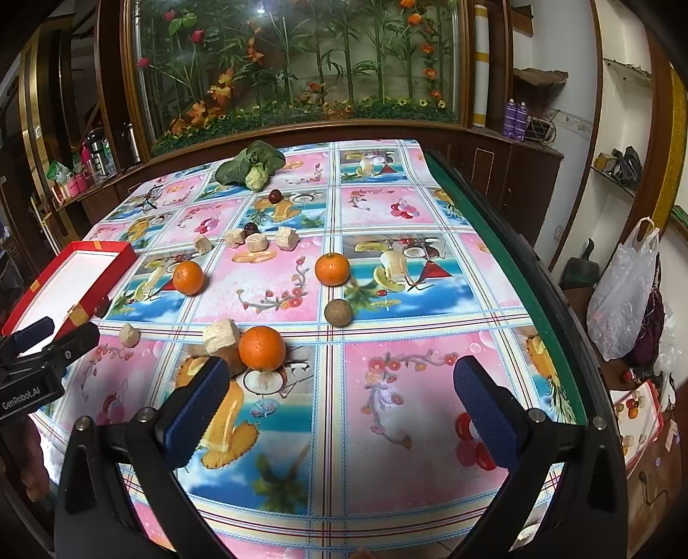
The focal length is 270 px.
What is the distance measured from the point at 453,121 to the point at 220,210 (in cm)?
121.3

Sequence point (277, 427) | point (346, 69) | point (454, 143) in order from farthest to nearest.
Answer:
point (454, 143), point (346, 69), point (277, 427)

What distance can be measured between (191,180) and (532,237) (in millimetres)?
1668

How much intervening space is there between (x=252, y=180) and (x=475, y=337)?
1.310 ft

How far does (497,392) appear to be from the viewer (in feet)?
0.23

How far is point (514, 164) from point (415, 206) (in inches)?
43.09

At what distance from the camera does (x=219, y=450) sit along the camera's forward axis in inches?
5.13

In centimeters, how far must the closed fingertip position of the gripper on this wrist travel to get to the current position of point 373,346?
6.5

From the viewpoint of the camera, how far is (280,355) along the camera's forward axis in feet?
0.55

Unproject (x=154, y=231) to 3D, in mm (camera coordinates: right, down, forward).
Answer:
(-314, -88, 359)

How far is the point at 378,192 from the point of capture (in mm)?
387

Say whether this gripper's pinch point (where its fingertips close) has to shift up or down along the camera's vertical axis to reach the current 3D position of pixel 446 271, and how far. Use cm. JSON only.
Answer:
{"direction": "up", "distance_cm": 4.8}

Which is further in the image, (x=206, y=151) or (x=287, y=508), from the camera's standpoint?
(x=206, y=151)

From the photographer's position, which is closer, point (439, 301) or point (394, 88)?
point (439, 301)

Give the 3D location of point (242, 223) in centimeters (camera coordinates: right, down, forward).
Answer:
(-13.4, -8.3, 33.9)

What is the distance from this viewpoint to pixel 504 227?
288 millimetres

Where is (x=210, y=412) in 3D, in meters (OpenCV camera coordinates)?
(-0.047, 0.047, 0.079)

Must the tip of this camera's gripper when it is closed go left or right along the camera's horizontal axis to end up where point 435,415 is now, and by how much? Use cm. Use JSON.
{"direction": "right", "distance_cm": 5.8}

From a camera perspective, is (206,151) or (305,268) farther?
(206,151)

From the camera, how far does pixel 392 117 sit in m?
1.07

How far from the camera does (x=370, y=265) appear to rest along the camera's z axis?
0.26m

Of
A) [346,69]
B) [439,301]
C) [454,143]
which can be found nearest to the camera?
[439,301]

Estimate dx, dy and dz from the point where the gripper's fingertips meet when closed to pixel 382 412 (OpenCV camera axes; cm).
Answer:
(2.5, 4.4, 2.2)

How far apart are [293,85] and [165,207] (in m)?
0.98

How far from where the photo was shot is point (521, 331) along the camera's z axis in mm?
183

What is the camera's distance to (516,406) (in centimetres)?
6.2

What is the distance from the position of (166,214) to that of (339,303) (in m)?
0.41
